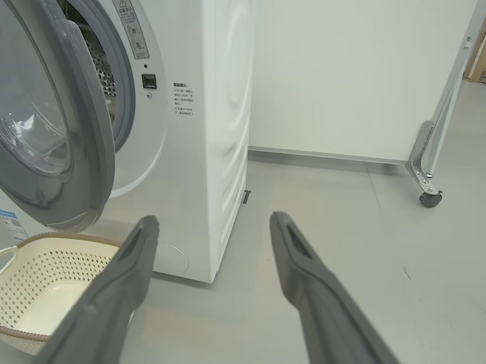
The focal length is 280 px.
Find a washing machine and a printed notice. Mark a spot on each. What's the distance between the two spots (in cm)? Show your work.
Washing machine: at (131, 77), depth ≈ 44.5 cm
Printed notice: at (181, 91), depth ≈ 41.6 cm
Gap in the image plane ≈ 9.0 cm
Depth gap = 44.5 - 41.6 = 2.9 cm
Distance = sqrt(gap in the image plane^2 + depth gap^2) = sqrt(9.0^2 + 2.9^2) = 9.5 cm
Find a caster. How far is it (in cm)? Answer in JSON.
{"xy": [430, 199], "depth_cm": 92.5}
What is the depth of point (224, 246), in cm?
73.8
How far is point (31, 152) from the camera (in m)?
0.550
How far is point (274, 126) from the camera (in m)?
1.105
